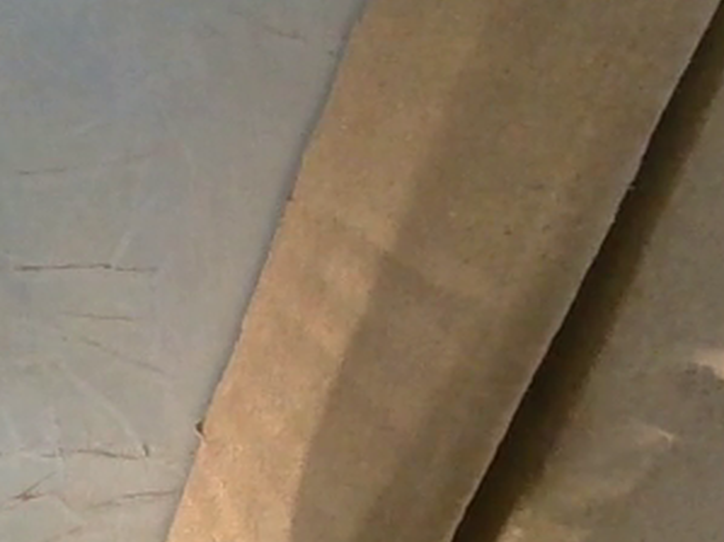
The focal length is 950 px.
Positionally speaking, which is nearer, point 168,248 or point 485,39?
point 485,39

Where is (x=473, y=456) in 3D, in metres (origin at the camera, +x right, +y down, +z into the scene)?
(0.010, 0.017, 0.085)

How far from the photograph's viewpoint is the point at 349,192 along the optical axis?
0.11 meters

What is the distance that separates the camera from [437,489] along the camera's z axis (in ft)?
0.28

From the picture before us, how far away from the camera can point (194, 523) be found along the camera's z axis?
12.2 centimetres

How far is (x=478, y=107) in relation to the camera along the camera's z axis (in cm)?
9.4

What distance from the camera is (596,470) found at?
8.9cm

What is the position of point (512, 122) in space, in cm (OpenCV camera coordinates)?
(1.4, -1.4, 9.0)

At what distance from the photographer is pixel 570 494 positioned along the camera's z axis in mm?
89

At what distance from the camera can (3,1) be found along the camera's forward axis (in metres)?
0.10

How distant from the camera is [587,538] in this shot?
9.1 cm

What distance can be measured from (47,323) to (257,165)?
0.108 ft

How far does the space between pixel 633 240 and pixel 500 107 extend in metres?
0.02

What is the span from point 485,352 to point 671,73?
28 millimetres

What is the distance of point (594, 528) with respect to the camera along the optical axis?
92mm

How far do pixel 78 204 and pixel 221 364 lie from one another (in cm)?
3.0

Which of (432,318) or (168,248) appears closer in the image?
(432,318)

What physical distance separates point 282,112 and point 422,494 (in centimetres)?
5.5

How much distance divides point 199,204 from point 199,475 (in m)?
0.04

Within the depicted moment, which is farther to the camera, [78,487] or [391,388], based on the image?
[78,487]

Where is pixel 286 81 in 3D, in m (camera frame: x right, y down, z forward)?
(-0.009, -0.023, 0.119)
